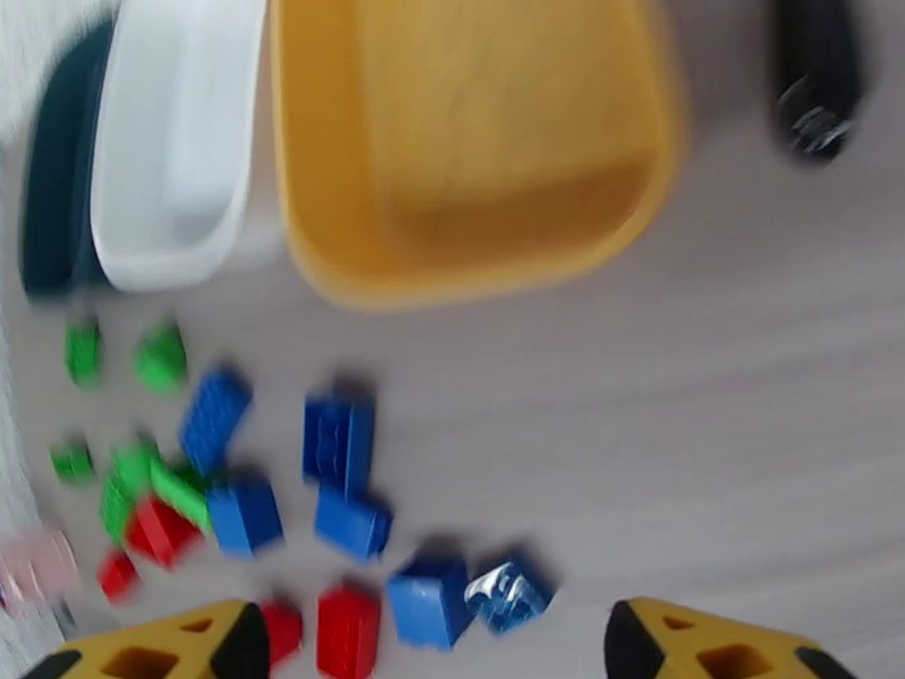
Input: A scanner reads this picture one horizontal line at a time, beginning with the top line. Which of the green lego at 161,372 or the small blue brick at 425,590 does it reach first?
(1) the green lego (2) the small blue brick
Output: 1
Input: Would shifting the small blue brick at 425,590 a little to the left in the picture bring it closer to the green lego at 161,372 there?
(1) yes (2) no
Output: 1
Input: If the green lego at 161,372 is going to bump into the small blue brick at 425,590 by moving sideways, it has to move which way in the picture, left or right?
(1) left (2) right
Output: 2
